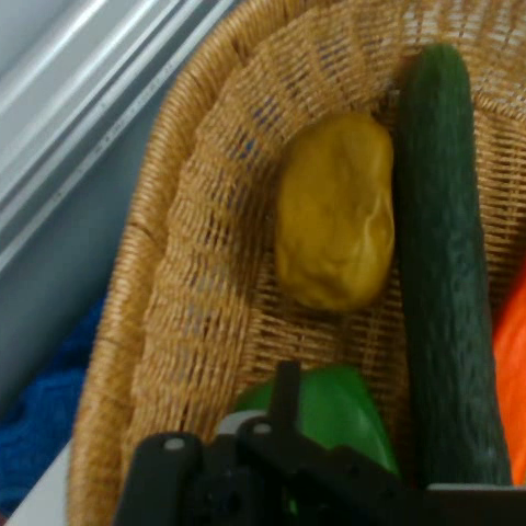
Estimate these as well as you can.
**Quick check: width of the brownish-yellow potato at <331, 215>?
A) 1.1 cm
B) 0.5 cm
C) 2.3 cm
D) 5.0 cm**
D

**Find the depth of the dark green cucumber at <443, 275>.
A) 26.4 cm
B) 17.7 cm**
A

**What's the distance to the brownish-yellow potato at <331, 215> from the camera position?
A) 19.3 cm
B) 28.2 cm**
B

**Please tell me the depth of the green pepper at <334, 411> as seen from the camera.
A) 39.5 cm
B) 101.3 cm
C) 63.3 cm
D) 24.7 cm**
D

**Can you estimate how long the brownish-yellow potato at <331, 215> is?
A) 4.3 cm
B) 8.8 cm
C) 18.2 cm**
B

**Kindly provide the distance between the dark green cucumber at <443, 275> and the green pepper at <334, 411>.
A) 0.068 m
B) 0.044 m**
A

